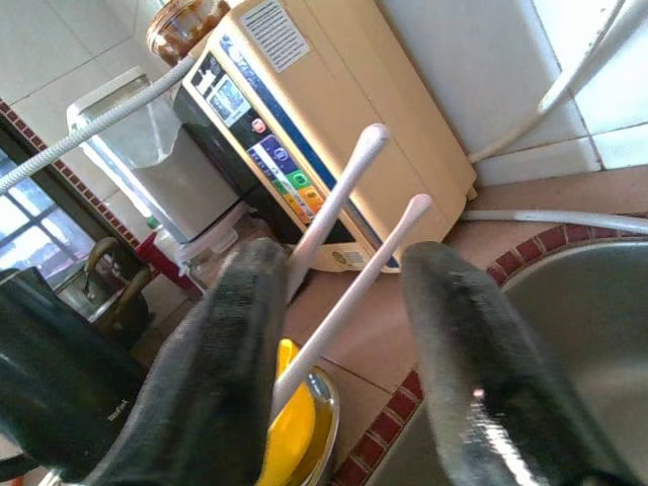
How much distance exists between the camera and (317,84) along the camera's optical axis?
33.3 cm

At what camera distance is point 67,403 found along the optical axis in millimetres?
467

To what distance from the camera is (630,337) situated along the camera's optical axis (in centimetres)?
32.5

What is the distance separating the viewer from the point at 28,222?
3.075 feet

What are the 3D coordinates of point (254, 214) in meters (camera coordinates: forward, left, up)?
(0.544, 0.092, 0.028)

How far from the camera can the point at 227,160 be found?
0.49 metres

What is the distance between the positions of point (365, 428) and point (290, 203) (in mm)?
239

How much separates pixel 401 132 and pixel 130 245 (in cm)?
75.1

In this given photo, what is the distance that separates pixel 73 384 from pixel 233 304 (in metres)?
0.52

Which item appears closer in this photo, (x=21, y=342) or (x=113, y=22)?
(x=21, y=342)

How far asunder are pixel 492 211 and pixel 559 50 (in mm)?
149

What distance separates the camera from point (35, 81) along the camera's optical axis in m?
0.83

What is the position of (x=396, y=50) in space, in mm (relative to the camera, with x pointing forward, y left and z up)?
(395, -73, 182)

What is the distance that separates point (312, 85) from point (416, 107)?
12.2 cm

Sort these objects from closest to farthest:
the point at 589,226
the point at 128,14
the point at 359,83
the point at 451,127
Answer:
the point at 589,226
the point at 359,83
the point at 451,127
the point at 128,14

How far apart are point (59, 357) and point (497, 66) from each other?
1.870 ft

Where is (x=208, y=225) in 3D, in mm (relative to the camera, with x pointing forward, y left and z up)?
(530, 151, 12)

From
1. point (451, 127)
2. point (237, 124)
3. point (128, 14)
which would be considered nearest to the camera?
point (237, 124)

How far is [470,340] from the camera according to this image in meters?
0.07

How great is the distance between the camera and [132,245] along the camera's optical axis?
0.92m

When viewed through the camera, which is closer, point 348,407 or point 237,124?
point 348,407

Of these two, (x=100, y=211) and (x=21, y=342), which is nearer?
(x=21, y=342)

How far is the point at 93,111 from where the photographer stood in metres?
0.47
